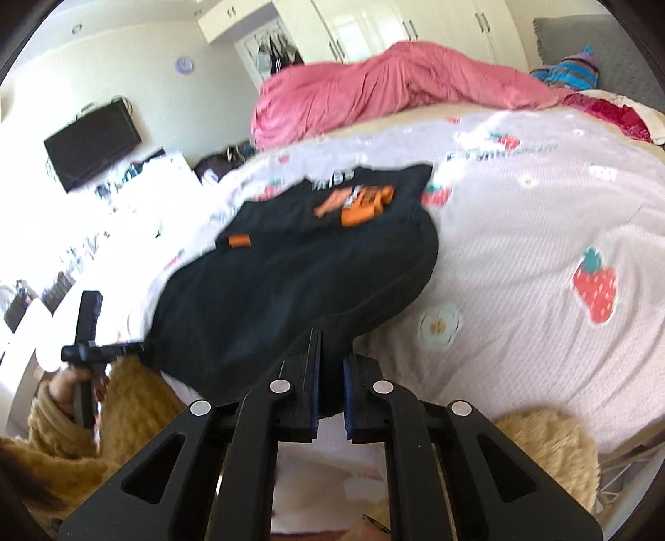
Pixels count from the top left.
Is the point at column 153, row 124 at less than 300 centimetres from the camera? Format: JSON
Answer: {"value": true}
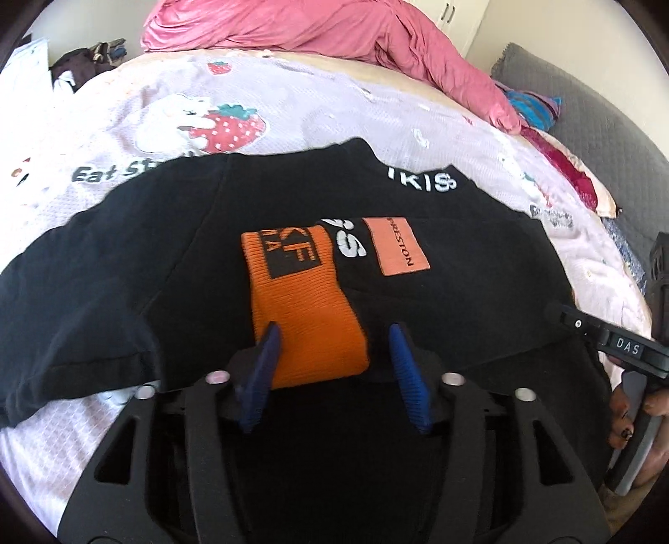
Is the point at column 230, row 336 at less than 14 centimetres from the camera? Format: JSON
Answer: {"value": true}
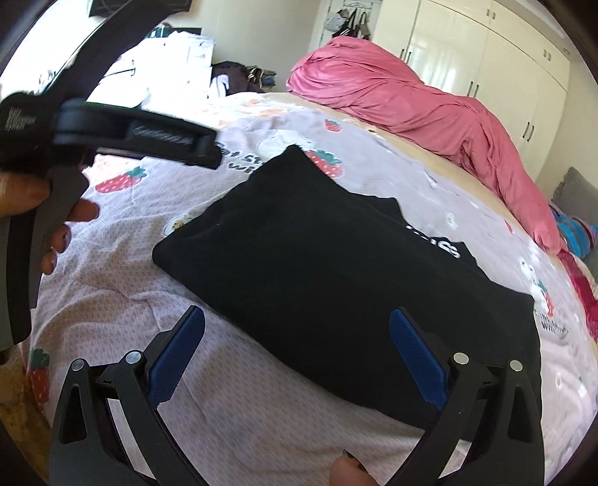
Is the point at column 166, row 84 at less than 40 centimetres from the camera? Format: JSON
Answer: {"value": false}
